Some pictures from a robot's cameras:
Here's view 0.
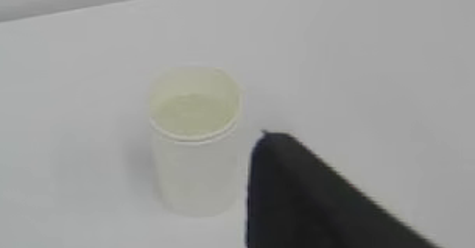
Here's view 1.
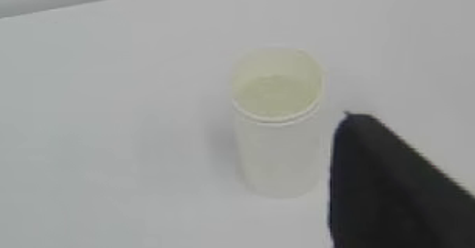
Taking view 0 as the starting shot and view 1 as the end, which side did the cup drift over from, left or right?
Left
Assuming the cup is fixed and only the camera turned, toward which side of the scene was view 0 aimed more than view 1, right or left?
Right
